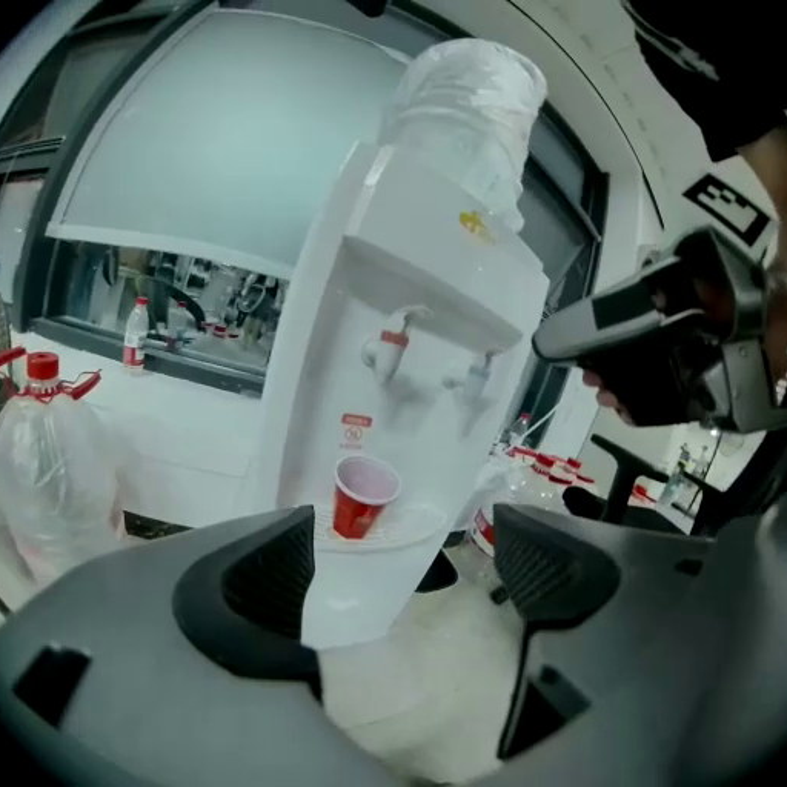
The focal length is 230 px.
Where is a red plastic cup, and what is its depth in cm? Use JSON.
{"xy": [368, 481], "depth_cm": 26.6}
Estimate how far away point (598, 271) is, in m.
1.169
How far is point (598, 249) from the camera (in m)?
1.154
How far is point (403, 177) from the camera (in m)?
0.162
